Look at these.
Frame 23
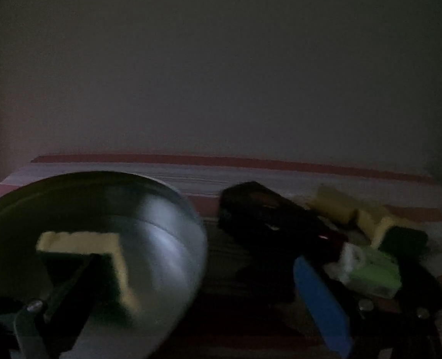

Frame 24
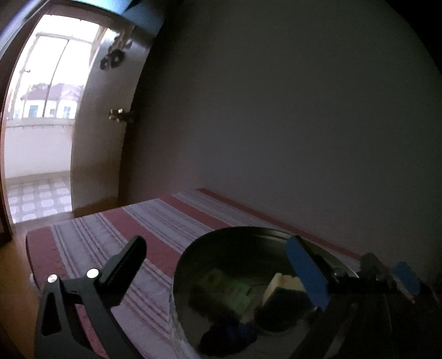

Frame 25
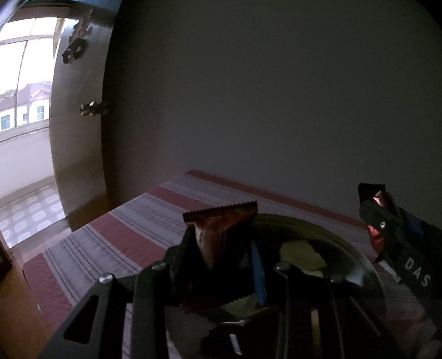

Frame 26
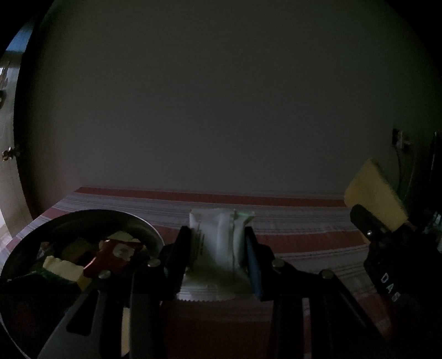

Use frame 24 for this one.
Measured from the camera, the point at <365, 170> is 41.8 cm away.
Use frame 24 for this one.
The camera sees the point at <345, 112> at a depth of 42.3 cm.
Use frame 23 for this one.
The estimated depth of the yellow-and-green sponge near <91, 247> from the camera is 15.4 cm.
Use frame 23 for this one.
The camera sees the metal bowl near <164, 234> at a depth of 23.6 cm.
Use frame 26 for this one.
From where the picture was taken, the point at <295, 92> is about 35.9 cm away.
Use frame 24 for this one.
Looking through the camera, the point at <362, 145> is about 41.3 cm away.
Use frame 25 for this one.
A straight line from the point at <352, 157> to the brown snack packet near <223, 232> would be 50.3 cm long.
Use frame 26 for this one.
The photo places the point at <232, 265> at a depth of 9.3 cm.
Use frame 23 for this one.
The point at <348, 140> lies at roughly 55.8 cm from the camera.
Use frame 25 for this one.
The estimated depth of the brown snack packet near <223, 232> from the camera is 10.0 cm.
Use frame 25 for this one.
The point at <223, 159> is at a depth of 58.0 cm.
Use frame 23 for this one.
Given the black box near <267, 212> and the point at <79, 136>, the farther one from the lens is the point at <79, 136>.
